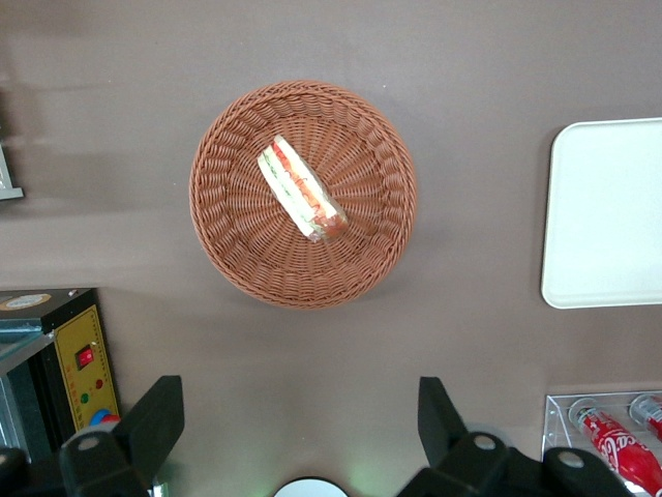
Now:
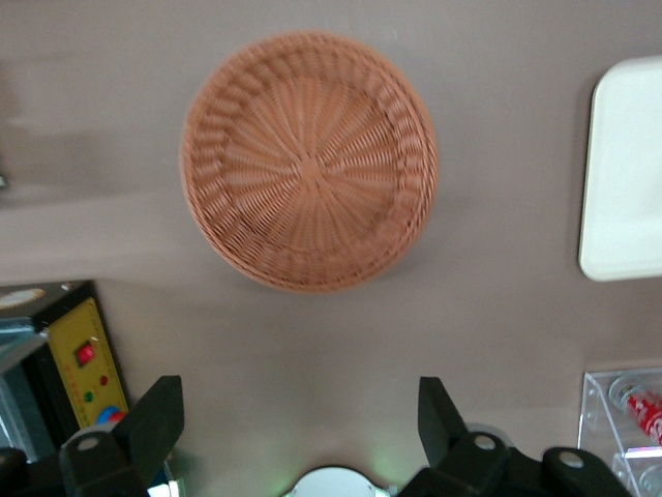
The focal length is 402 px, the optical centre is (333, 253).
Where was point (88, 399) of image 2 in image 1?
[84, 400]
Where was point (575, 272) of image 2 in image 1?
[538, 300]
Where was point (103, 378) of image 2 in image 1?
[99, 381]
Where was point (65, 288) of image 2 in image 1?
[71, 294]
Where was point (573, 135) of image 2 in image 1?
[536, 179]
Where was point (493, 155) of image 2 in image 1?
[467, 193]
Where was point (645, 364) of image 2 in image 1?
[601, 388]
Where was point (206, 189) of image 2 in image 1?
[210, 211]
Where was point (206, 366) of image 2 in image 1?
[197, 374]
